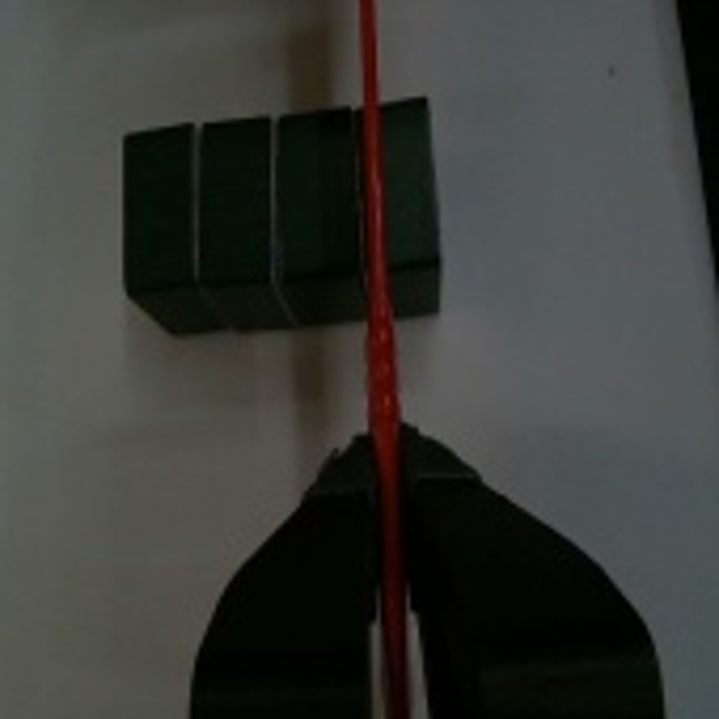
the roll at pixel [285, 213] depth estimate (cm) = 16.2
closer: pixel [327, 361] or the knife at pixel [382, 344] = knife at pixel [382, 344]
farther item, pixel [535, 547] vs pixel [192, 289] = pixel [192, 289]
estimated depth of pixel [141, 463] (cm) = 18.3
